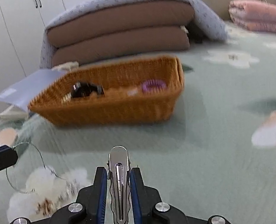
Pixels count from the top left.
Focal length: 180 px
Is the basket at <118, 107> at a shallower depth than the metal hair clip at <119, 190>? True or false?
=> False.
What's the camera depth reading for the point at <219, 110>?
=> 28.5 cm.
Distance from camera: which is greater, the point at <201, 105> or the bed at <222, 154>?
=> The point at <201, 105>.
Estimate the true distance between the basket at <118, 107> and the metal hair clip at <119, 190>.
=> 16.1 cm.
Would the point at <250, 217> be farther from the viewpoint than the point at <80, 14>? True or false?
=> False.
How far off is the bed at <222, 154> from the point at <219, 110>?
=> 10.1 cm.
